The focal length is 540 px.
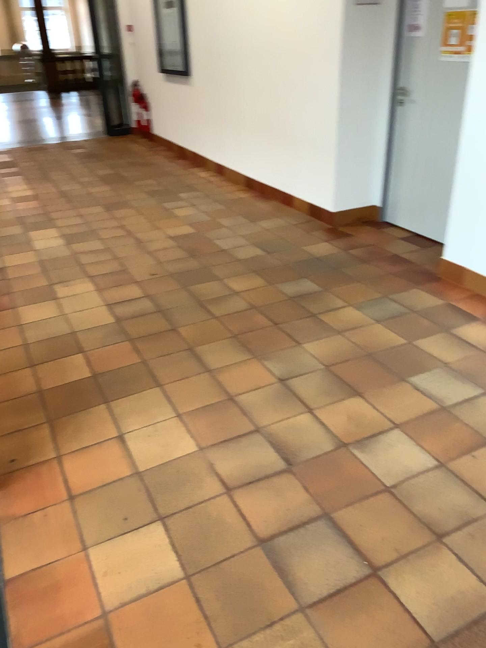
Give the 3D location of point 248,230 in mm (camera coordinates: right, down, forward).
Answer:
(50, -709, 4406)

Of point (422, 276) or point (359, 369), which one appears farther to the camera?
point (422, 276)

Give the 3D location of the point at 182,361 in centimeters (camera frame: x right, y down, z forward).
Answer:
(-30, 22, 268)

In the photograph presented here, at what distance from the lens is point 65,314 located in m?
3.19

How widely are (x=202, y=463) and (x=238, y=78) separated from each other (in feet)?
13.1

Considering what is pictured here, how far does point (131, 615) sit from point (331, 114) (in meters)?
3.61

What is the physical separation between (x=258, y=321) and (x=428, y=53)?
7.12 feet

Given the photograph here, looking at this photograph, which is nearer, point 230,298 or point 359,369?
point 359,369

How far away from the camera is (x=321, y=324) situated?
9.80ft

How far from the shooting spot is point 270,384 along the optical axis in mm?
2480

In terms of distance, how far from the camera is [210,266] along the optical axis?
3777mm

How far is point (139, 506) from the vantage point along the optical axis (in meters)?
1.86

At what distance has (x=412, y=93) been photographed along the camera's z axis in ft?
12.3

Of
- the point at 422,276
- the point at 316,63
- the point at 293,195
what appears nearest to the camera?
the point at 422,276

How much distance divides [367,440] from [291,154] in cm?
304

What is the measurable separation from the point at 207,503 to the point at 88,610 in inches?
19.5

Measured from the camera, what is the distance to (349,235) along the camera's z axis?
13.9 feet

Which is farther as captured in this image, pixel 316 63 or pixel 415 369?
pixel 316 63

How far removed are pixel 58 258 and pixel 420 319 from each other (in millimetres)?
2607

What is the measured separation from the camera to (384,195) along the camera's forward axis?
427cm

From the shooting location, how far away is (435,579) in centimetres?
158

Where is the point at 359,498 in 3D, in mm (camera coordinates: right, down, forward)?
(406, 628, 1860)

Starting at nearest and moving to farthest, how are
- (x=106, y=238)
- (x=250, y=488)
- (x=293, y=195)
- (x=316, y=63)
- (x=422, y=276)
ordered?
(x=250, y=488) < (x=422, y=276) < (x=316, y=63) < (x=106, y=238) < (x=293, y=195)
